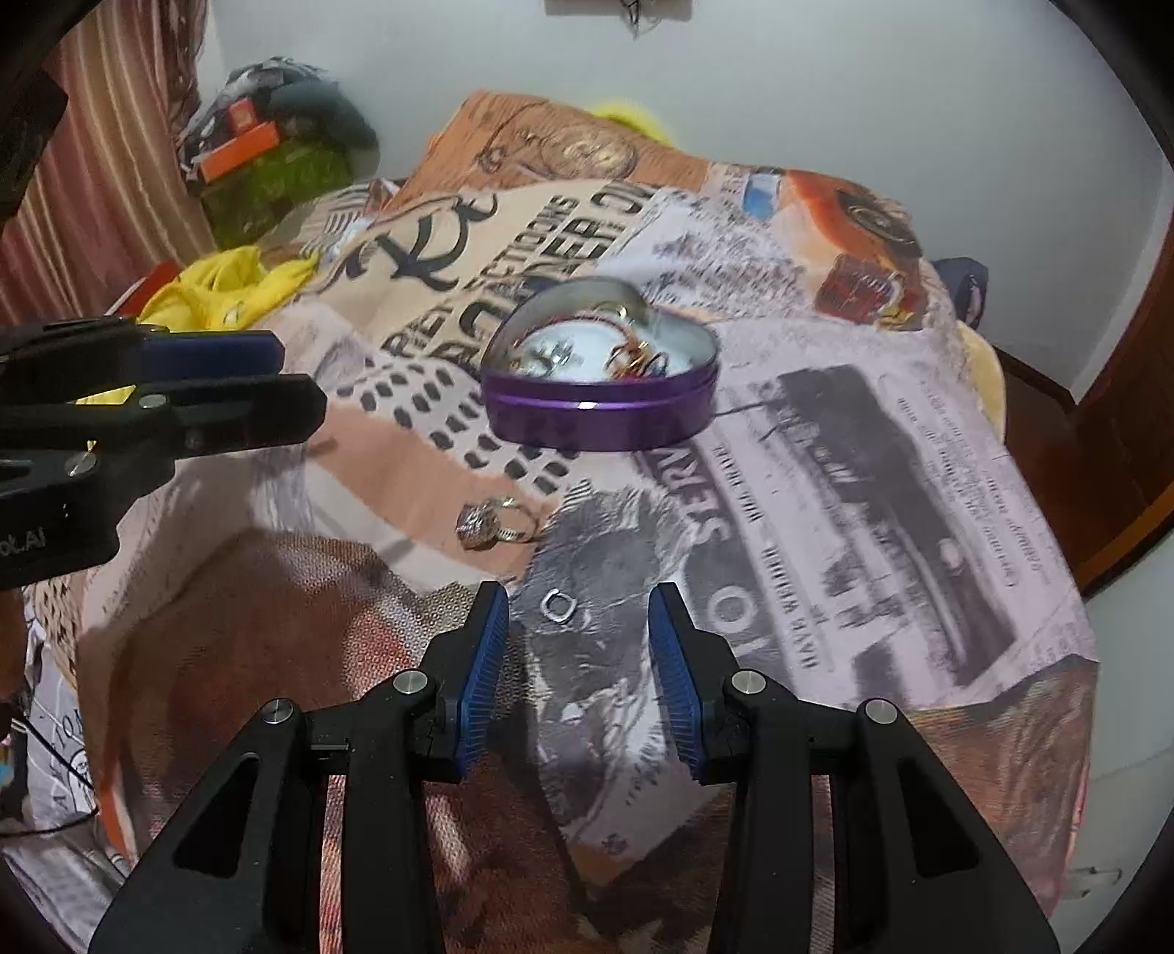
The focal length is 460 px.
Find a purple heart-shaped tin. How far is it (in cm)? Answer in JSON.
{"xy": [602, 422], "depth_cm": 17.5}
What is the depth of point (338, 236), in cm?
77.0
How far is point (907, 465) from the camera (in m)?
0.168
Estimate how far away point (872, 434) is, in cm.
18.1
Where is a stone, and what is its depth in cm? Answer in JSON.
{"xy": [489, 525], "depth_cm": 16.1}
